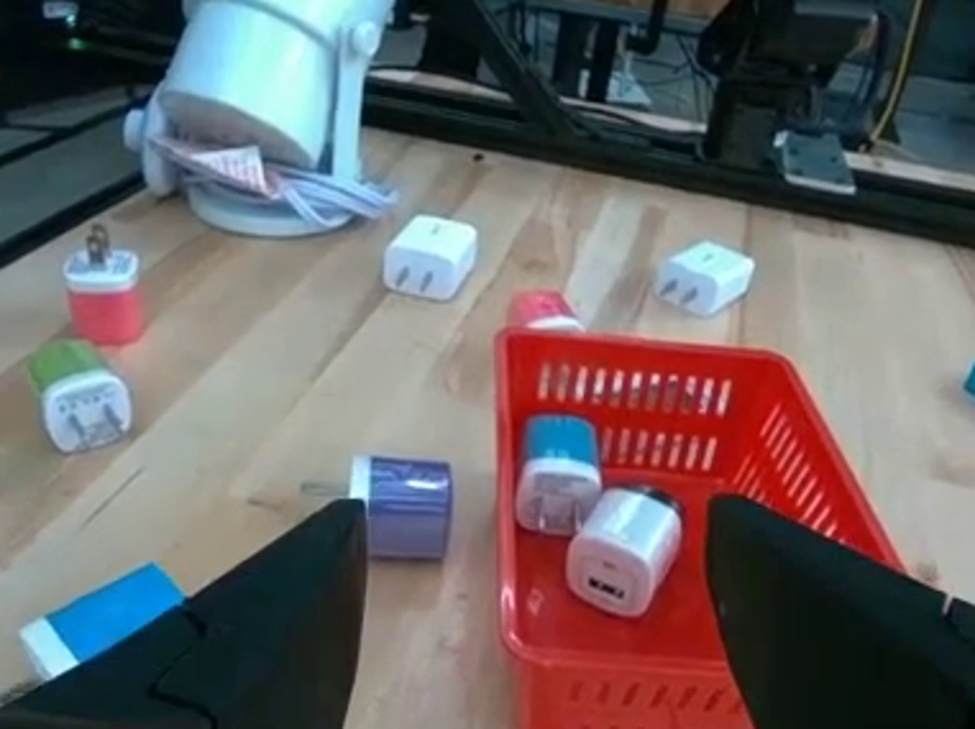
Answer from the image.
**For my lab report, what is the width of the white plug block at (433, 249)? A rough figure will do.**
Something like 5 centimetres.

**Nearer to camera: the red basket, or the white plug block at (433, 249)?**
Should be the red basket.

